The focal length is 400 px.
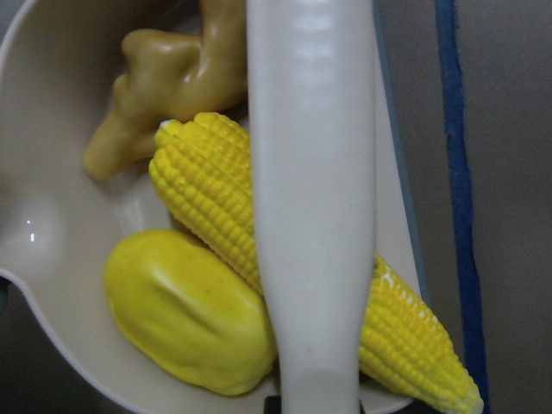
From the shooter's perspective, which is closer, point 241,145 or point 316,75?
point 316,75

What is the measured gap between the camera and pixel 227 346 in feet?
0.572

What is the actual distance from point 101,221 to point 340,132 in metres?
0.152

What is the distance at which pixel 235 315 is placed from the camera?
176 millimetres

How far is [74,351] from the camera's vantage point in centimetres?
17.5

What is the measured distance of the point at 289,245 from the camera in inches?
4.82

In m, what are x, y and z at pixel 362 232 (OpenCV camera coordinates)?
(0.026, 0.008, 0.122)

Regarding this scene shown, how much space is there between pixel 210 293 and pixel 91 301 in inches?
2.54

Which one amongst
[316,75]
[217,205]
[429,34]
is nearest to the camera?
[316,75]

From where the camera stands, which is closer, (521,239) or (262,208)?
(262,208)

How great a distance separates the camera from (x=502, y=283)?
0.195 m

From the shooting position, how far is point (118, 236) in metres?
0.223

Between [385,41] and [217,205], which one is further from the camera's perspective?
[385,41]

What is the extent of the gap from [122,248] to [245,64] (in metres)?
0.103

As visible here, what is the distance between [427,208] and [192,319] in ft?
0.409

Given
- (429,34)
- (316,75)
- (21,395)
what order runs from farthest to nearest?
(21,395), (429,34), (316,75)

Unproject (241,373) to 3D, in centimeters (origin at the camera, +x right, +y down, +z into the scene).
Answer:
(-1.6, 7.6, 18.0)

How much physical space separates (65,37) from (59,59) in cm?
1.0

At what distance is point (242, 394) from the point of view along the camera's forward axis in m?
0.197

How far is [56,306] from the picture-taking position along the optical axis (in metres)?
0.179

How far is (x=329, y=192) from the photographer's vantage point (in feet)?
0.394

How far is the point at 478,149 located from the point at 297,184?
115 millimetres

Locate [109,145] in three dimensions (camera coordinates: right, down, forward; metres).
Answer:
(-0.083, -0.030, 0.199)
